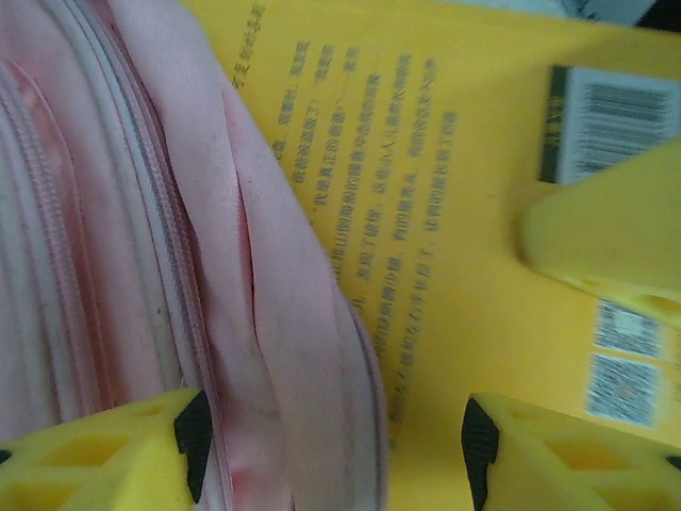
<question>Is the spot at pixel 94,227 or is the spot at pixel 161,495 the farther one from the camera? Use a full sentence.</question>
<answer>Depth comparison of the spot at pixel 94,227 and the spot at pixel 161,495: the farther is the spot at pixel 94,227.</answer>
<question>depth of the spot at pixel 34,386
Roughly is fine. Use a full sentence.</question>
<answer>Measured from the camera, the spot at pixel 34,386 is 103 mm away.</answer>
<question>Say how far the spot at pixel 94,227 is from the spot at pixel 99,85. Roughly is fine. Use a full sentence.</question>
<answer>The 3D distance between the spot at pixel 94,227 and the spot at pixel 99,85 comes to 37 mm.</answer>
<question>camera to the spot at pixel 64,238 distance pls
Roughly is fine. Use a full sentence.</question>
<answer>The scene depth at the spot at pixel 64,238 is 109 mm.</answer>
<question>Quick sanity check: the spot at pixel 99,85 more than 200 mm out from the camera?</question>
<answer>no</answer>
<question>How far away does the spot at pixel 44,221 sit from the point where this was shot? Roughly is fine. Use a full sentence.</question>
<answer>From the lens, the spot at pixel 44,221 is about 107 mm away.</answer>
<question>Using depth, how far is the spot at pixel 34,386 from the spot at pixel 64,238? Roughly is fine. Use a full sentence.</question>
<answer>The real-world distance between the spot at pixel 34,386 and the spot at pixel 64,238 is approximately 38 mm.</answer>
